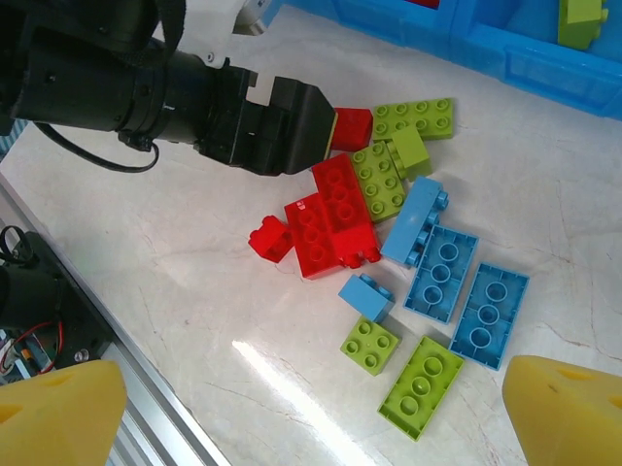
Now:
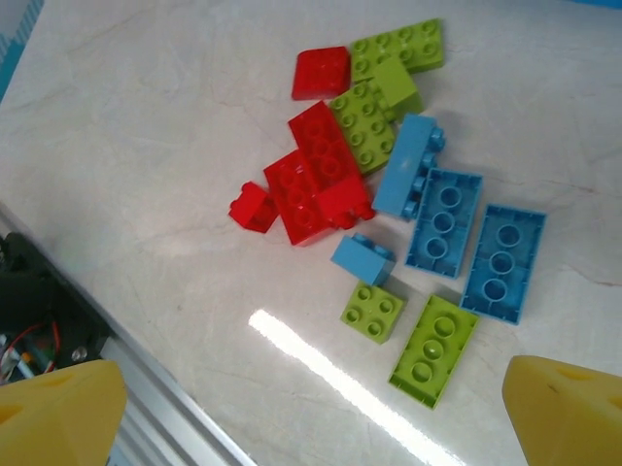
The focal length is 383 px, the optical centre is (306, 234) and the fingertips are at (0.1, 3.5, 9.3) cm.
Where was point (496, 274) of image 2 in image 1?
[482, 324]
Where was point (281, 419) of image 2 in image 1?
[272, 439]
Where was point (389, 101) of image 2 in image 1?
[405, 163]
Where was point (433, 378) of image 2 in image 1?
[419, 412]
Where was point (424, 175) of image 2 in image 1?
[428, 230]
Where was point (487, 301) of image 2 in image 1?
[473, 347]
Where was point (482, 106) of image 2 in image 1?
[482, 177]
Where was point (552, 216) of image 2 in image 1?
[534, 279]
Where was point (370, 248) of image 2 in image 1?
[374, 288]
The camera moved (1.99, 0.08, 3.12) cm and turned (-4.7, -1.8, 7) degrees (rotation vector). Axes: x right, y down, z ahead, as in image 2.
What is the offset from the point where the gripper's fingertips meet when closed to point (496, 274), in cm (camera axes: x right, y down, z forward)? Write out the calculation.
Match in image 1: (482, 324)
Lens distortion: small
With the camera's turn undone = (482, 324) rotated by (4.7, 1.8, -7) degrees = (502, 270)
Parallax in x = 502 - 496 = 6 px, too small to triangulate
Estimated depth ≈ 21.8 cm
Right of the camera = (x - centre x) × depth / focal length = (496 - 306) × 21.8 / 383 = 10.8 cm
Down from the camera = (y - centre y) × depth / focal length = (274 - 234) × 21.8 / 383 = 2.3 cm
From the fingertips = (right, down, depth) - fingertips = (10.8, 2.3, 21.8) - (0.1, 3.5, 9.3) = (10.7, -1.2, 12.5) cm
Between the fingers? no
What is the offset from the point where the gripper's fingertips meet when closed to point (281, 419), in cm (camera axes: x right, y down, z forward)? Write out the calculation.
Match in image 1: (272, 439)
Lens distortion: small
With the camera's turn undone = (272, 439) rotated by (4.7, 1.8, -7) degrees = (307, 402)
Parallax in x = 307 - 281 = 26 px
Pixels from centre = 307 - 306 = 1 px
Depth = (focal length × move right - pixels from centre × move ahead) / parallax = (383 × 1.99 - 1 × 3.12) / 26 = (762.17 - 3.12) / 26 = 759.05 / 26 = 29.2 cm
Right of the camera ≈ -1.9 cm
Down from the camera ≈ 14.3 cm
From the fingertips = (right, down, depth) - fingertips = (-1.9, 14.3, 29.2) - (0.1, 3.5, 9.3) = (-2.0, 10.8, 19.9) cm
Between the fingers? no
